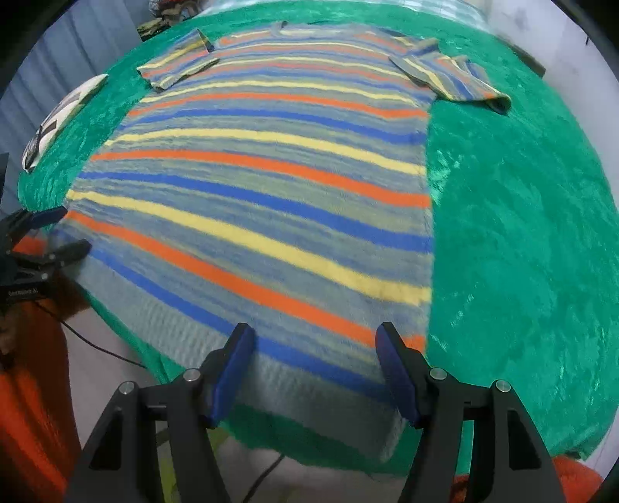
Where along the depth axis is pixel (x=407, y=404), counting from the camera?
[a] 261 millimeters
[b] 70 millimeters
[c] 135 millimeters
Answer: [b] 70 millimeters
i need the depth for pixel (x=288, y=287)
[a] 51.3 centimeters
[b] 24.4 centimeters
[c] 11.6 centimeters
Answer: [c] 11.6 centimeters
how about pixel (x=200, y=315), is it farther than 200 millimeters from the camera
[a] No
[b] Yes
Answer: [a] No
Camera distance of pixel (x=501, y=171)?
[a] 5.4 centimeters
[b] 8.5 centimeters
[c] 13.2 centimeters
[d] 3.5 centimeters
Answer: [c] 13.2 centimeters
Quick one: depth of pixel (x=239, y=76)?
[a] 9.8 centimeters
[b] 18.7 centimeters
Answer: [b] 18.7 centimeters
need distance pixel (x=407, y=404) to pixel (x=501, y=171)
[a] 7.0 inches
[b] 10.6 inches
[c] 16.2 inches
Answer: [a] 7.0 inches
